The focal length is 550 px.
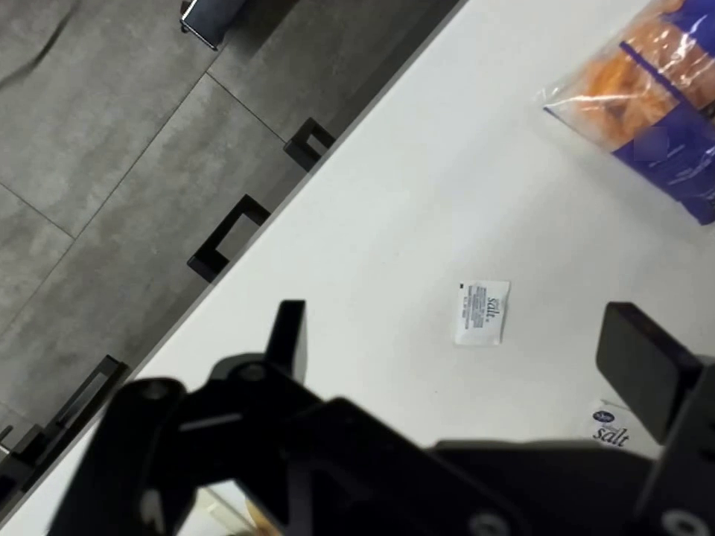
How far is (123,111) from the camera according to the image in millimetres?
1077

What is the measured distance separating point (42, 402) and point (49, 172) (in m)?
0.555

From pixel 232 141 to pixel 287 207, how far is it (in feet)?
2.917

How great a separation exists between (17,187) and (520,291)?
45.61 inches

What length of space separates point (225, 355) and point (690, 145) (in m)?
0.247

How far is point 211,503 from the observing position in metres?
0.328

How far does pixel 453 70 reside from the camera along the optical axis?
0.834ft

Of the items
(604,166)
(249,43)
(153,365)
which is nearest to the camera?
(604,166)

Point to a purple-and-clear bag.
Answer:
(696, 112)

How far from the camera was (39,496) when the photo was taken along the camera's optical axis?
0.327 metres

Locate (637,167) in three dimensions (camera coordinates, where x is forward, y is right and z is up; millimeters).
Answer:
(259, 132, 47)

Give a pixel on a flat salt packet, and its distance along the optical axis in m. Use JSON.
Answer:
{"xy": [482, 311], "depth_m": 0.292}

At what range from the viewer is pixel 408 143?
0.264 metres

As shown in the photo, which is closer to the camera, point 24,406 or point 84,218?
point 84,218

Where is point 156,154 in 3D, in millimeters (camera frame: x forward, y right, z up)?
(1108, -411, 232)

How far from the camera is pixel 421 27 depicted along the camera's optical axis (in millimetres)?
1055

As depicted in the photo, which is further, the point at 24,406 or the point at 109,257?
the point at 24,406

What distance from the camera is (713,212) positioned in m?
0.263

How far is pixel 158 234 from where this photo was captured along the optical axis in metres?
1.162
